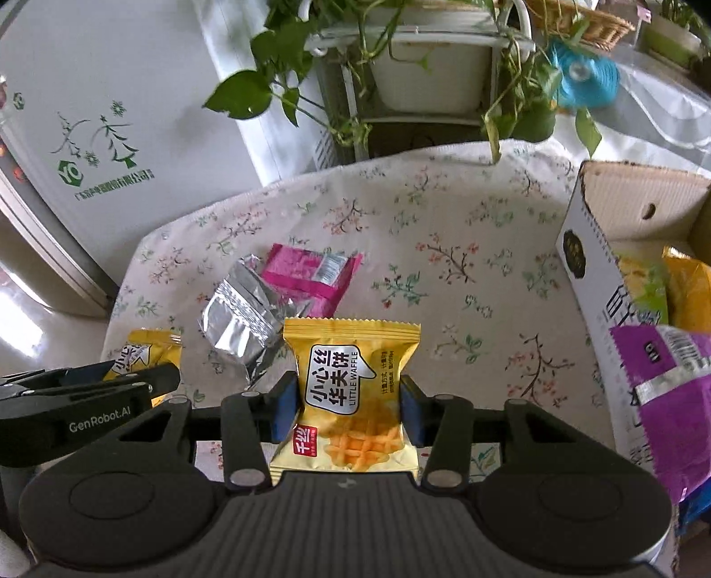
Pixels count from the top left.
Could you check if the spot at (314,336) is closer to the camera than 10 inches?
yes
Could you check if the spot at (506,132) is closer to the camera than 20 inches?
yes
Could you check if the spot at (160,375) is closer to the camera than 11 inches?
yes
Could you check if the spot at (89,324) is closer to the camera than 20 inches?
no
